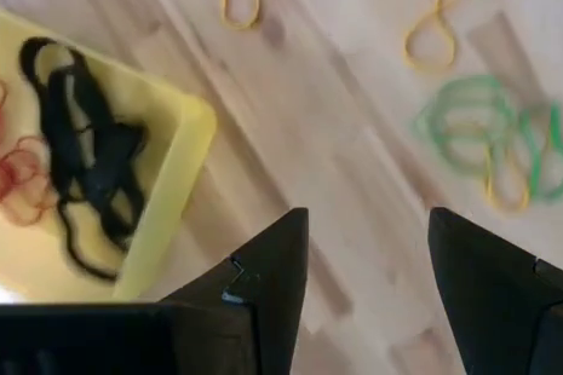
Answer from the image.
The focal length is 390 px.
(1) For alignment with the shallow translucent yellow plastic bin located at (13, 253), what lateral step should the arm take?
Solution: Taken left-right from the claw, the shallow translucent yellow plastic bin is located 309 millimetres to the left.
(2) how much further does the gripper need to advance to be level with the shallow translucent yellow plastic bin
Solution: The along-axis distance from the fingertips to the shallow translucent yellow plastic bin works out to 205 millimetres.
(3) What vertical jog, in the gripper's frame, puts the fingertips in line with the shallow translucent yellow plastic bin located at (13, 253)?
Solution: The TCP, moving up or down in the end effector's frame to center on the shallow translucent yellow plastic bin located at (13, 253), needs to go 145 millimetres down.
